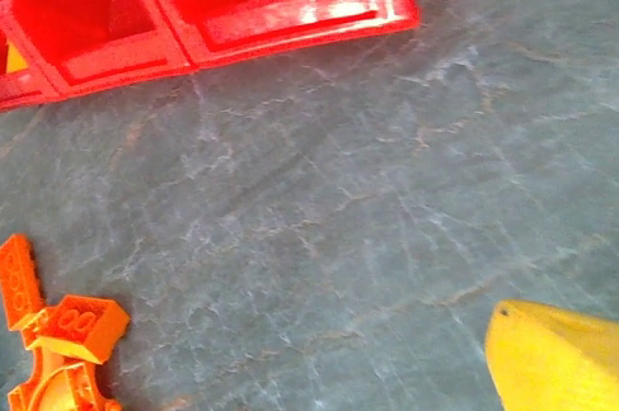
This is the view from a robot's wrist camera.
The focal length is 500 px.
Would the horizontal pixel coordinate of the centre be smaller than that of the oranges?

no

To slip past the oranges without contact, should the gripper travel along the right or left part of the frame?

right

